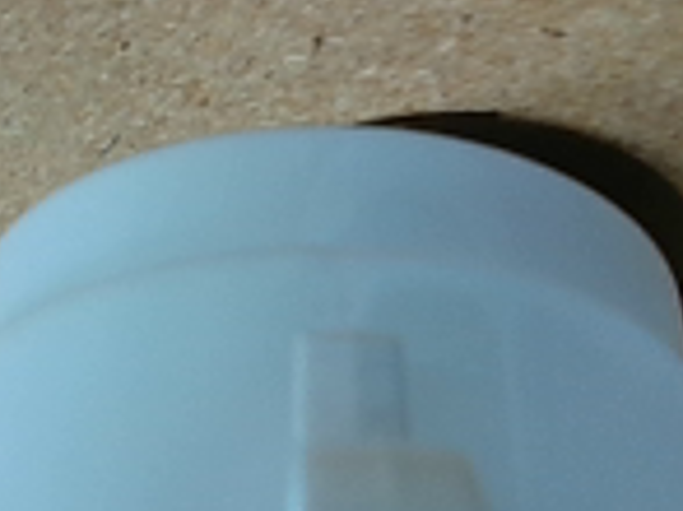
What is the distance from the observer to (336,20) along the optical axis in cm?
25.2

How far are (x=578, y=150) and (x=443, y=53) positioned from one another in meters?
0.034

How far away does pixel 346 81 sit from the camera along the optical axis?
10.39 inches

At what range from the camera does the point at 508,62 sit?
26.2 cm

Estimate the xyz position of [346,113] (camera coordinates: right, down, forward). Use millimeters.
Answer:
(1, -27, 270)

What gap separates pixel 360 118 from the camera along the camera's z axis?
0.892 feet

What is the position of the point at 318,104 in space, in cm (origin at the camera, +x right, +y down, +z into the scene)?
(-0.4, -2.8, 26.8)

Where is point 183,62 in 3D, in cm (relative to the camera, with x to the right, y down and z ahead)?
(-2.9, -3.5, 25.9)

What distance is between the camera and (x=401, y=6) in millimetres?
250

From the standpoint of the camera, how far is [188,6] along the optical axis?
0.816 feet

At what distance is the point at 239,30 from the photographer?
0.830 ft

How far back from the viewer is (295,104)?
268mm

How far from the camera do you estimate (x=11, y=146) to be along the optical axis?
0.903 ft
